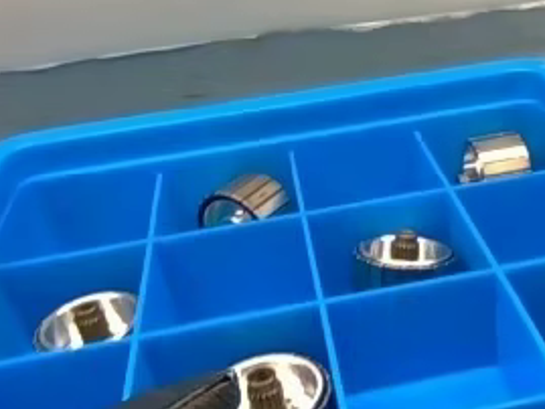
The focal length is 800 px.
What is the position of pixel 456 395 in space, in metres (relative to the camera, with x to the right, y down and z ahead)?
(0.053, 0.055, 0.222)

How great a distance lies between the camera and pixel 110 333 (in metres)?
0.246

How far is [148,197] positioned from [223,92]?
208 millimetres

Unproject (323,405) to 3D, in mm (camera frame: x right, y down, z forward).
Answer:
(13, 50, 197)

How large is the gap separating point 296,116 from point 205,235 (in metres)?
0.072

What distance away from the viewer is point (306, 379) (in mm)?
207

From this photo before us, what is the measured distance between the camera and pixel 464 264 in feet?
0.814

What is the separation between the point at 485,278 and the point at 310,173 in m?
0.109

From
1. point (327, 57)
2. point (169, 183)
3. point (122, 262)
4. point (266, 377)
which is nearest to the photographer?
point (266, 377)

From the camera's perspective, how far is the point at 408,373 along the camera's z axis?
229 millimetres

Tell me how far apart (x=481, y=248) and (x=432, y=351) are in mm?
34

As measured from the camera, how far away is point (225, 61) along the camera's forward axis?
0.555 metres

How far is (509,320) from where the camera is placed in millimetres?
209

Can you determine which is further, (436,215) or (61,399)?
(436,215)

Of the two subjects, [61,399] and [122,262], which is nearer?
[61,399]

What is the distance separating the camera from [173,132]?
12.13 inches

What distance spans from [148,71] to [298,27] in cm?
11.5

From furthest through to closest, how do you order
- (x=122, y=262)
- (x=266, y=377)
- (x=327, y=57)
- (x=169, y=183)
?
1. (x=327, y=57)
2. (x=169, y=183)
3. (x=122, y=262)
4. (x=266, y=377)

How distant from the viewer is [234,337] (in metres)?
0.220

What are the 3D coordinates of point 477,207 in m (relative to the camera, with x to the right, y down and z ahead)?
(0.070, 0.001, 0.267)

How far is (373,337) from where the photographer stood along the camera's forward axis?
0.223 m

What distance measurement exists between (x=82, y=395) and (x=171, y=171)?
0.107 metres

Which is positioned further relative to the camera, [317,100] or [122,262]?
[317,100]
